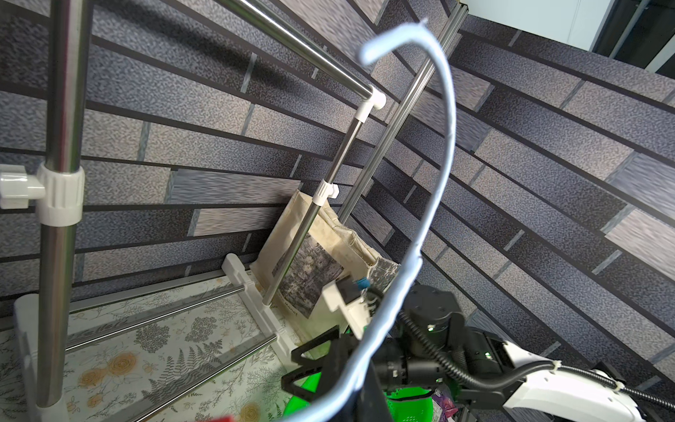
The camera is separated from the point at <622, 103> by 54 centimeters.
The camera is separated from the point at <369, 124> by 82 centimeters.
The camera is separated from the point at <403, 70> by 77 centimeters.
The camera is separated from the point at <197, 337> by 55 centimeters.
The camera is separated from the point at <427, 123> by 82 centimeters.
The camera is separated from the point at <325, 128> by 70 centimeters.
